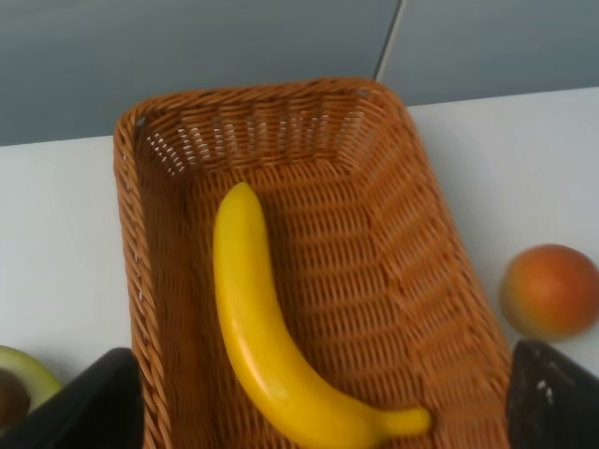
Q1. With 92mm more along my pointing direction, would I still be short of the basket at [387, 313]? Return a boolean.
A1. true

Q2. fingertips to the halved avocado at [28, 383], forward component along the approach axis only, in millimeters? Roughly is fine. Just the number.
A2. 150

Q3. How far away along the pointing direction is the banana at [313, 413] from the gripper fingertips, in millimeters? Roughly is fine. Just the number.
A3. 138

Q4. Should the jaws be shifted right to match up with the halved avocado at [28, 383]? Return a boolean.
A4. false

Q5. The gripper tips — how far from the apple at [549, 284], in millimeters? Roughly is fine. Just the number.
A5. 293

